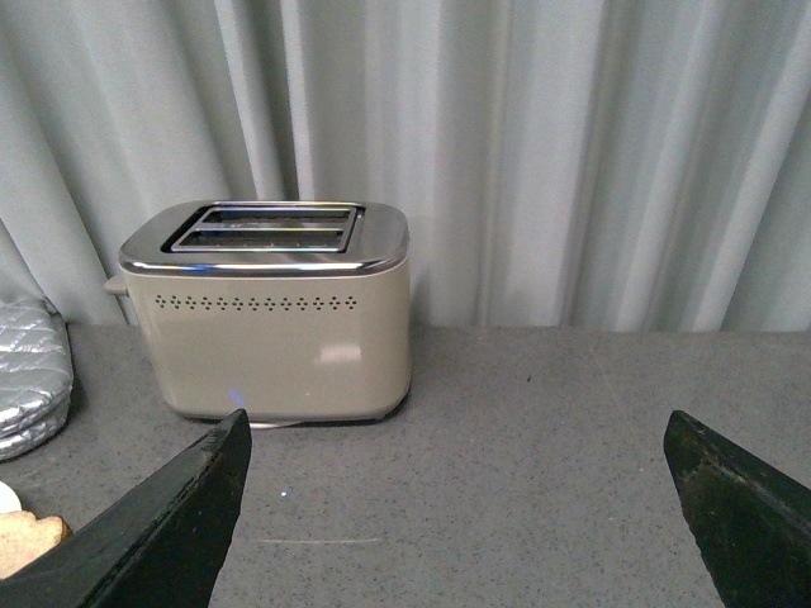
1. Camera-frame coordinates of the bread (x forward, y right, z down), in cm?
35.5, -26.7, 16.2
2. In the camera frame (x forward, y right, z down), what are the coordinates of the toaster if the origin is placed at the point where the gripper's fingertips meet? Use cm.
31.7, -11.9, -2.7
